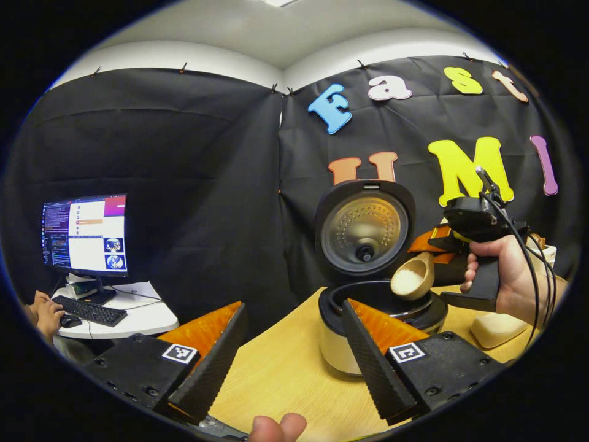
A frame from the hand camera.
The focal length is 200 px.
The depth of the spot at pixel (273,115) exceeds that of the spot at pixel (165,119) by 39.4 cm.
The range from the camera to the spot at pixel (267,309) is 91.5 cm.
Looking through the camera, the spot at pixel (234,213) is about 85.0 cm away.
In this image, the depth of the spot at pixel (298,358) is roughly 31.2 cm.
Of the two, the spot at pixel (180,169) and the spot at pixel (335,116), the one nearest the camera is the spot at pixel (180,169).
